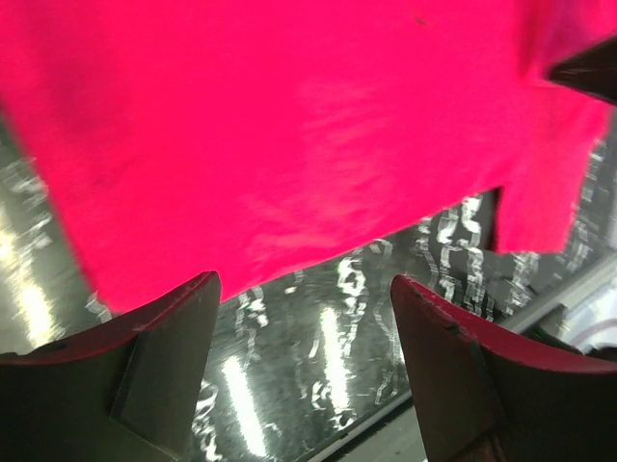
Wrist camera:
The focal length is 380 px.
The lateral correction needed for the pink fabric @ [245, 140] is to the left.
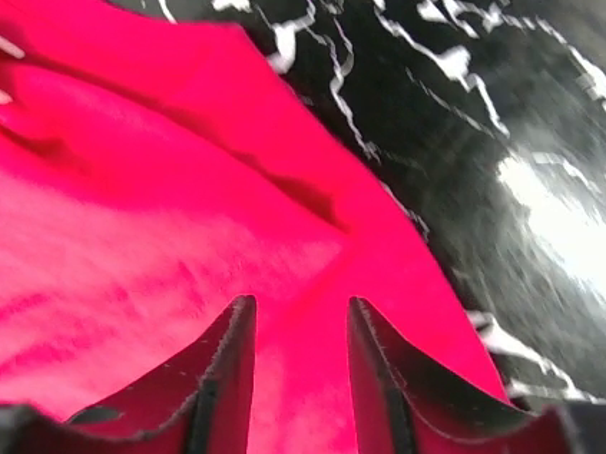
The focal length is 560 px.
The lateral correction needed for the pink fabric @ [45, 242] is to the left.
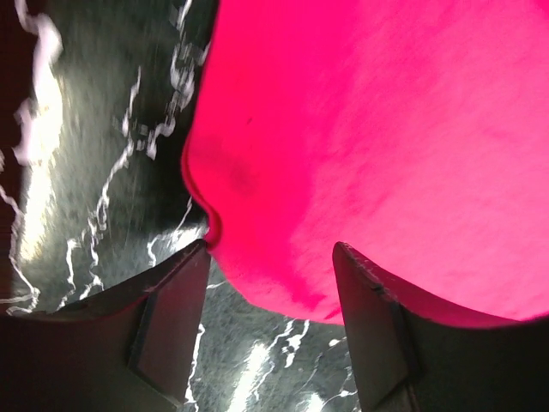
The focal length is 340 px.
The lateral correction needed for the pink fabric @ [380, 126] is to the right.
